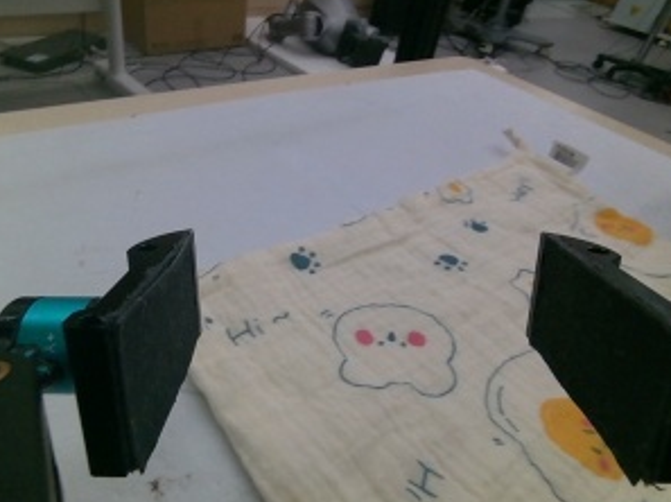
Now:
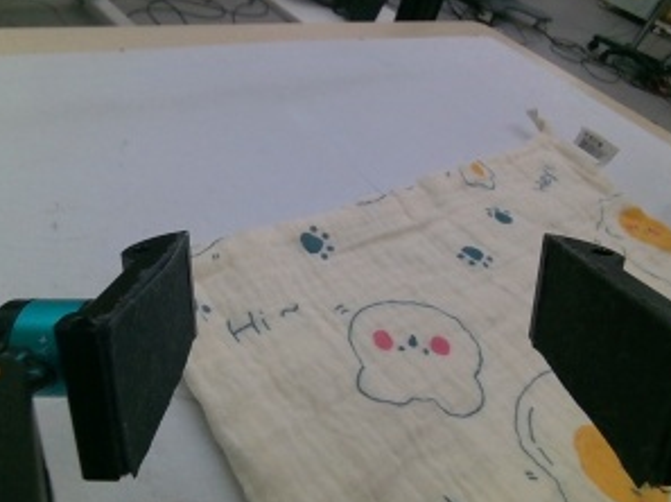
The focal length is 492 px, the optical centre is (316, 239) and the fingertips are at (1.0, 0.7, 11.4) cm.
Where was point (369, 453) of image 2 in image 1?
[350, 428]
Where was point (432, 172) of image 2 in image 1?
[412, 194]
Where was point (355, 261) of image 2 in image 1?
[340, 273]
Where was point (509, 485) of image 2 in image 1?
[477, 449]
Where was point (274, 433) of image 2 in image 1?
[267, 414]
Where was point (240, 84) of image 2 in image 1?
[239, 135]
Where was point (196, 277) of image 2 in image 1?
[200, 294]
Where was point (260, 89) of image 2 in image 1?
[257, 137]
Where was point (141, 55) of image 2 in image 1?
[153, 118]
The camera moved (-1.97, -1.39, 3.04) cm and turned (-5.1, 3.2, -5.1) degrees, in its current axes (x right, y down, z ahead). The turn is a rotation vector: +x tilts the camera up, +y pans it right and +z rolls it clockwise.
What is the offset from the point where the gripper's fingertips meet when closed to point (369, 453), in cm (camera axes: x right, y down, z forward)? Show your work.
In image 1: (350, 428)
Lens distortion: small
Corrected for the turn = (350, 428) rotated by (5.1, -3.2, 5.1) degrees = (307, 380)
Disparity in y = 380 - 453 = -73 px
Pixels from centre = 380 - 239 = 141 px
Depth = (focal length · move down - pixels from centre · move ahead) / disparity = (492 · (-1.39) - 141 · 3.04) / (-73) = (-683.88 - 428.64) / (-73) = -1112.52 / (-73) = 15.2 cm
Right of the camera = (x - centre x) · depth / focal length = (369 - 316) · 15.2 / 492 = 1.6 cm
Down from the camera = (y - centre y) · depth / focal length = (453 - 239) · 15.2 / 492 = 6.6 cm
From the fingertips = (right, down, depth) - fingertips = (1.6, 6.6, 15.2) - (1.0, 0.7, 11.4) = (0.6, 5.9, 3.8) cm
Is that point where the fingertips would close? no
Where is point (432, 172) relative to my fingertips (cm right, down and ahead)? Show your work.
In image 1: (412, 194)
Lens distortion: small
Corrected for the turn = (412, 194) rotated by (5.1, -3.2, 5.1) degrees = (390, 158)
Disparity in x = 390 - 432 = -42 px
Pixels from centre = 390 - 316 = 74 px
Depth = (focal length · move right - pixels from centre · move ahead) / disparity = (492 · (-1.97) - 74 · 3.04) / (-42) = (-969.24 - 224.96) / (-42) = -1194.2 / (-42) = 28.4 cm
Right of the camera = (x - centre x) · depth / focal length = (432 - 316) · 28.4 / 492 = 6.7 cm
Down from the camera = (y - centre y) · depth / focal length = (172 - 239) · 28.4 / 492 = -3.9 cm
From the fingertips = (right, down, depth) - fingertips = (6.7, -3.9, 28.4) - (1.0, 0.7, 11.4) = (5.7, -4.6, 17.0) cm
Is that point where the fingertips would close? no
